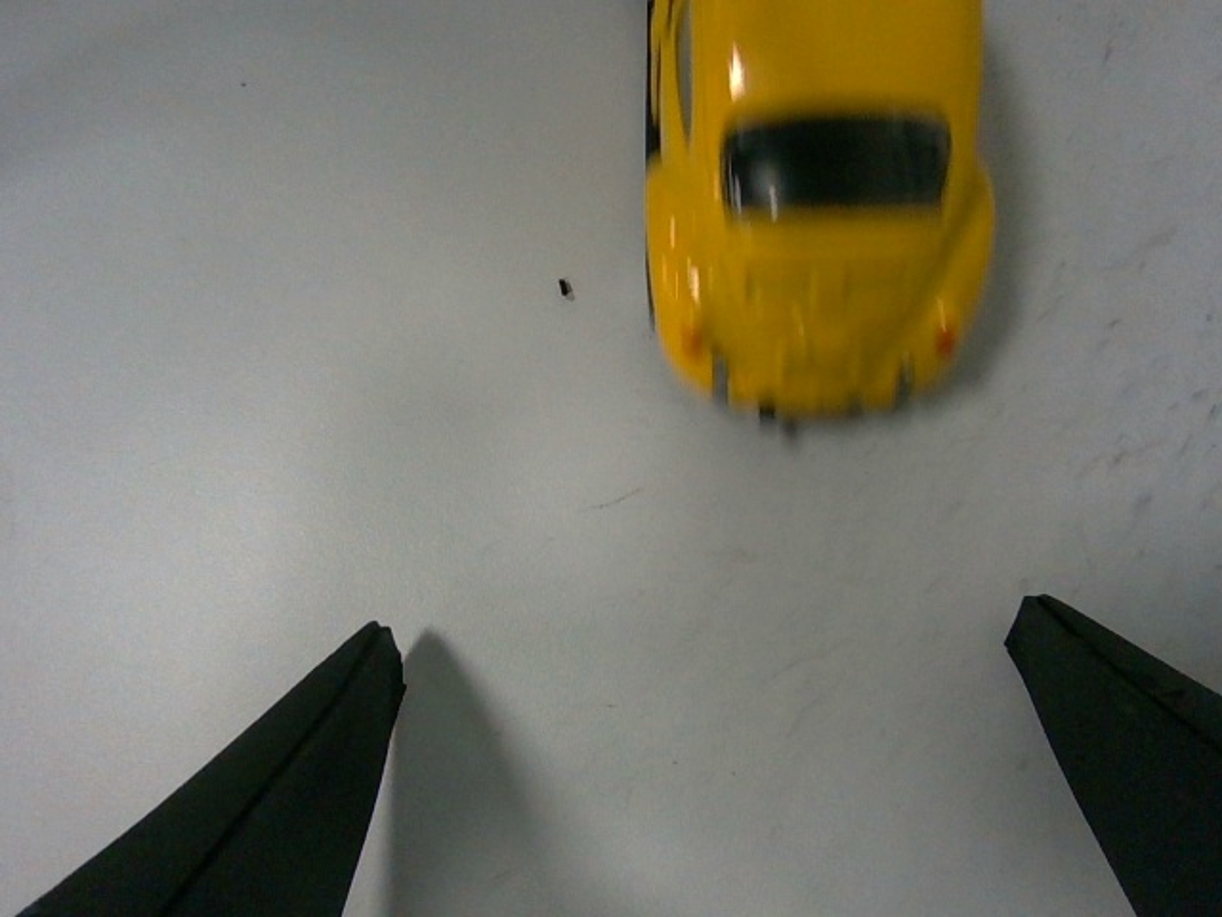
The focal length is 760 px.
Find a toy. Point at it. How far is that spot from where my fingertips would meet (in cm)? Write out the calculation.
Where the fingertips would meet: at (671, 638), depth ~ 10.0 cm
Toy: at (821, 191), depth ~ 8.6 cm
Ahead = object depth - fingertip depth = 8.6 - 10.0 = -1.4 cm
Right of the fingertips ~ 1.6 cm
Down from the fingertips ~ -5.4 cm
Distance = sqrt(ahead**2 + right**2 + down**2) = sqrt((-1.4)**2 + 1.6**2 + (-5.4)**2) = 5.8 cm
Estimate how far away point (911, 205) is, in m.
0.09
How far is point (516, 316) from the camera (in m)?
0.12
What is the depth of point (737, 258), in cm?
9.1
